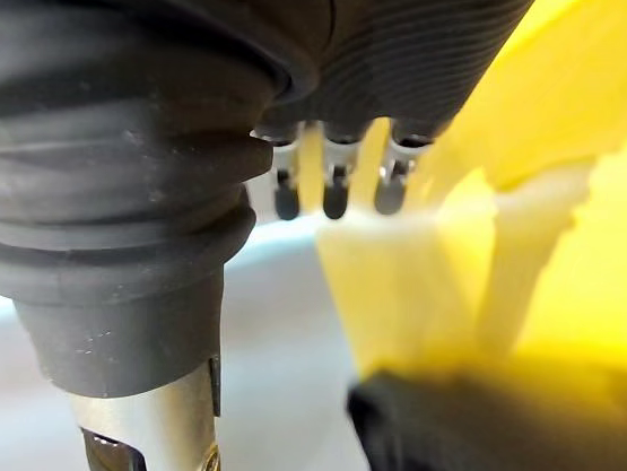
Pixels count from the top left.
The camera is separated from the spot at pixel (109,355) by 5.9 centimetres.
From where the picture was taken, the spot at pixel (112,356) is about 6.0 centimetres away.
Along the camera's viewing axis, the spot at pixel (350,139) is 11.7 centimetres out.
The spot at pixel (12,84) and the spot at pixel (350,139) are 9.6 centimetres apart.
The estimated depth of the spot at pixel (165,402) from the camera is 6.9 centimetres.
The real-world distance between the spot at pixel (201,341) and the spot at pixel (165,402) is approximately 1.5 centimetres.
